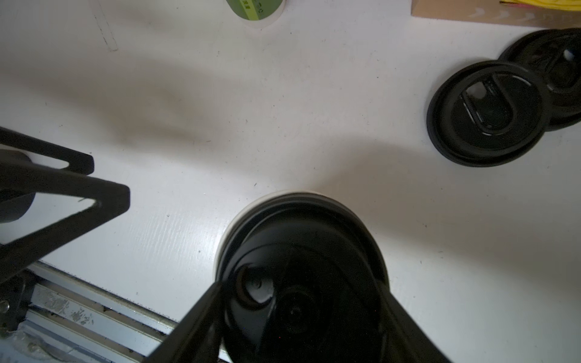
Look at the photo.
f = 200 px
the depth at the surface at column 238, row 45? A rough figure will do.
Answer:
It's roughly 9 inches from the lens.
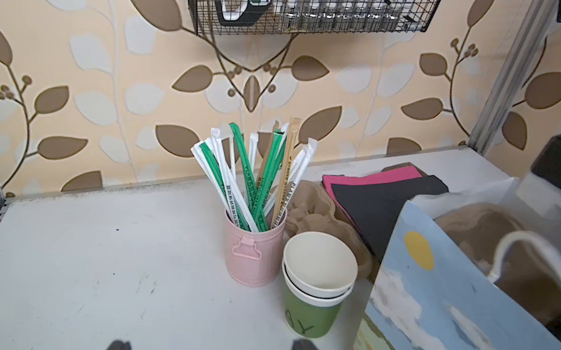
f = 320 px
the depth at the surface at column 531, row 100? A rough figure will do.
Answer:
It's roughly 34 inches from the lens.
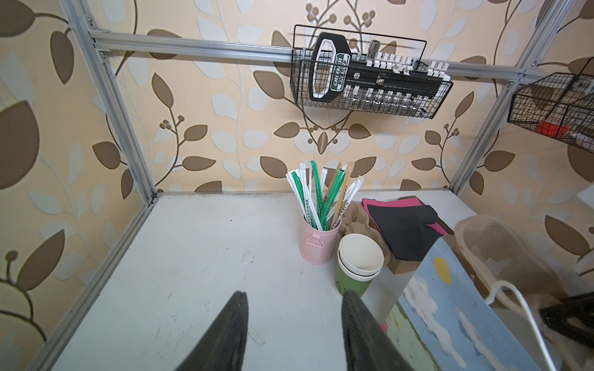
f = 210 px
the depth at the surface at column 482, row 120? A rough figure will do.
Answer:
It's roughly 29 inches from the lens.
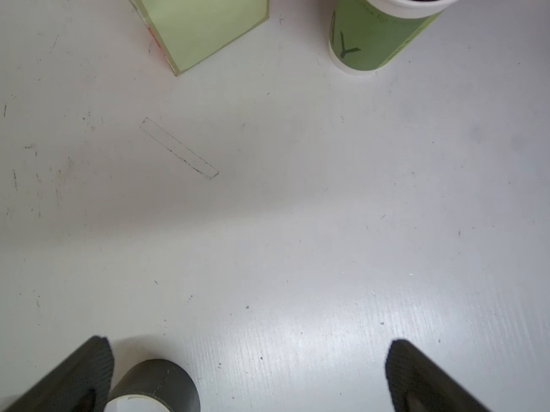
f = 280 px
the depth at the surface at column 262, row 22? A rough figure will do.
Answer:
It's roughly 11 inches from the lens.
